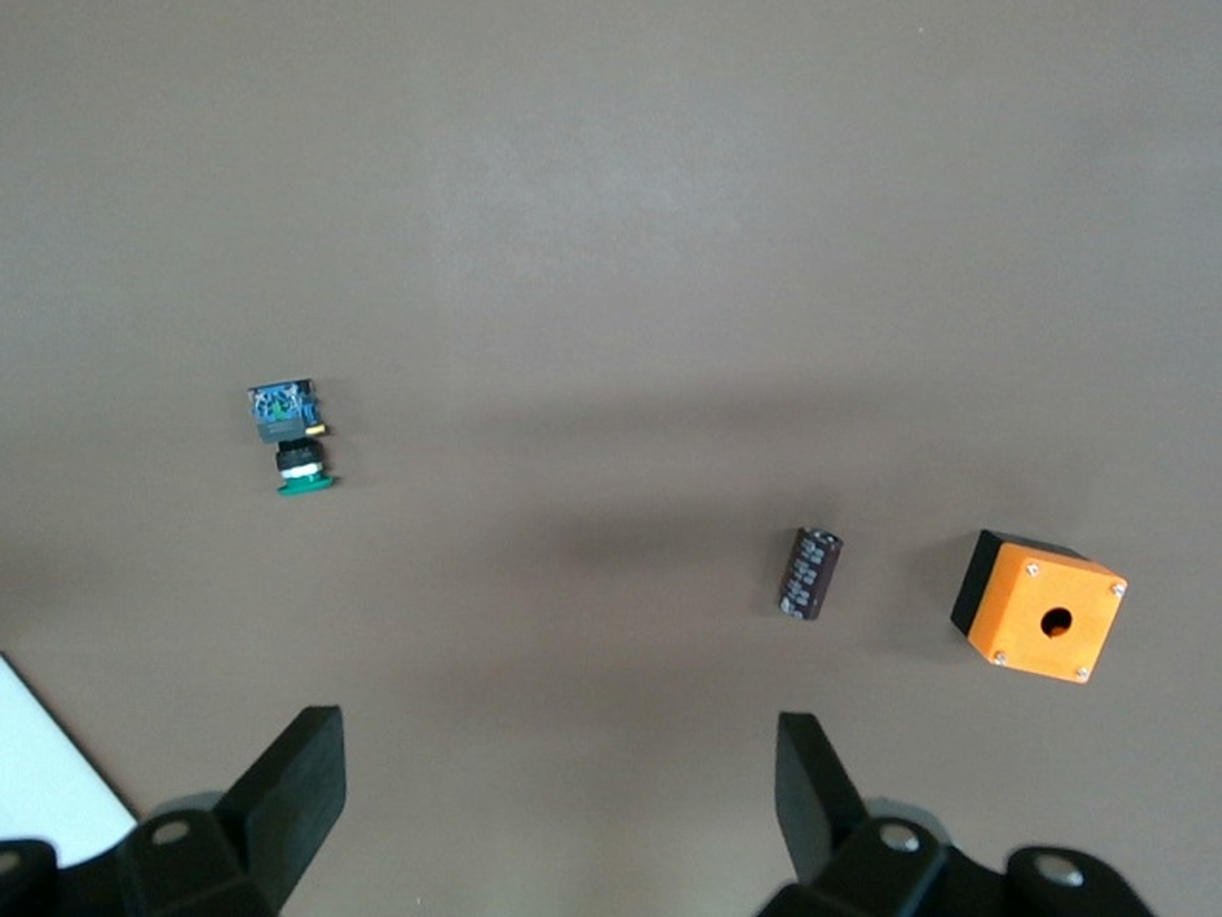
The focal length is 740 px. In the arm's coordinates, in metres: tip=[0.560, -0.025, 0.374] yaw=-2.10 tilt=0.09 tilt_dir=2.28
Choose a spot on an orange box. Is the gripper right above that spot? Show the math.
Orange box: pixel (1037, 606)
Where the gripper would land: (610, 441)
Gap right in the image ≈ 0.284 m
Gap up in the image ≈ -0.101 m
Image right, in the arm's axes = (cos(yaw), sin(yaw)) = (cos(-2.10), sin(-2.10)) = (-0.505, -0.863)
Image up, in the arm's axes = (-sin(yaw), cos(yaw)) = (0.863, -0.505)
Move = gap right · image right + gap up · image up = 0.284 · (-0.505, -0.863) + (-0.101) · (0.863, -0.505) = (-0.231, -0.194) m
Goal = tip + move = (0.560, -0.025) + (-0.231, -0.194) = (0.329, -0.219) m
Distance to move = √((-0.231)² + (-0.194)²) = 0.302 m
Lined up (within 0.02 m)? 0.302 ≥ 0.02, so no
